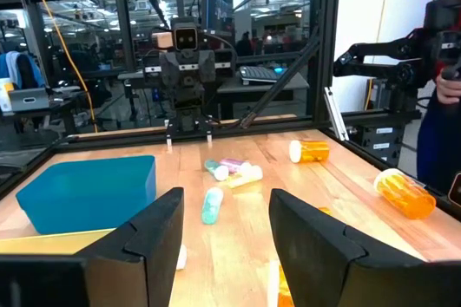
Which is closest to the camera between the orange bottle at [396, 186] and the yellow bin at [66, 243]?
yellow bin
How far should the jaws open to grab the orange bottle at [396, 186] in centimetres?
4.4
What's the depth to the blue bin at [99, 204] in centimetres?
39.9
